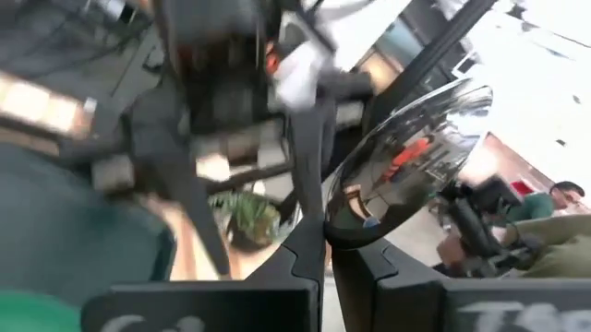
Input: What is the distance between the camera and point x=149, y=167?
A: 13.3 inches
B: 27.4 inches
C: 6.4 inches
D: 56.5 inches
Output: C: 6.4 inches
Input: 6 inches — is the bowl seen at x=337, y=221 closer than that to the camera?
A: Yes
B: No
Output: A: Yes
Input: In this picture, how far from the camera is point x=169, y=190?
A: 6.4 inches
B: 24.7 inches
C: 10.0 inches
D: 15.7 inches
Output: A: 6.4 inches
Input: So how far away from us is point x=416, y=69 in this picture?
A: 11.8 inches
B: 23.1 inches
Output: B: 23.1 inches
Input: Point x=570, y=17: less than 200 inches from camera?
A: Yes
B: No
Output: A: Yes
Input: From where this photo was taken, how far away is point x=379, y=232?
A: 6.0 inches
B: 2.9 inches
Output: B: 2.9 inches
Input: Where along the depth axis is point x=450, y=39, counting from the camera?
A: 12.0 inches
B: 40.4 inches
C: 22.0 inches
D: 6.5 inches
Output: C: 22.0 inches
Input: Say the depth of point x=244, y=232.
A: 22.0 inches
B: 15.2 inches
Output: A: 22.0 inches
